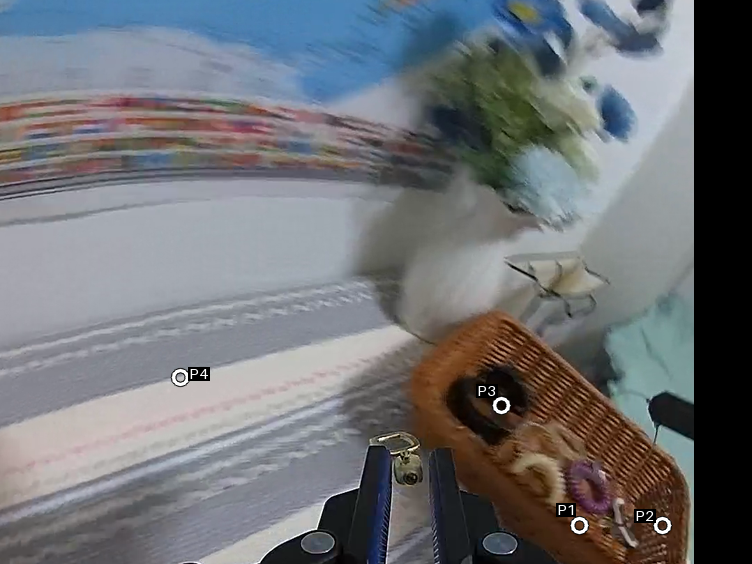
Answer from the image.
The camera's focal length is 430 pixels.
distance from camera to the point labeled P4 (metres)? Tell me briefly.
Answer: It's 0.295 m away.
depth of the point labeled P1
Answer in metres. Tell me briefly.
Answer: It's roughly 0.226 m from the lens.
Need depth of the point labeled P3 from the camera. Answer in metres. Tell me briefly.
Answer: About 0.363 m from the camera.
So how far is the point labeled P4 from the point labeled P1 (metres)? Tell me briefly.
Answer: They're about 0.303 m apart.
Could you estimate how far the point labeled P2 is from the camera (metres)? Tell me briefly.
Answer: 0.273 m or so.
